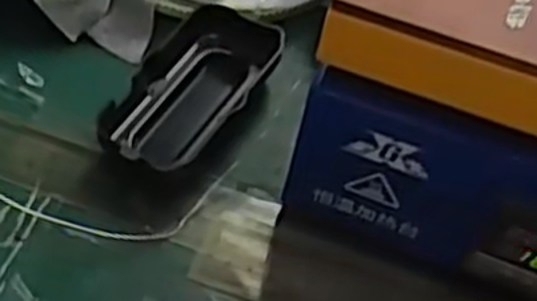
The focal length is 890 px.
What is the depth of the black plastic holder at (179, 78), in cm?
45.0
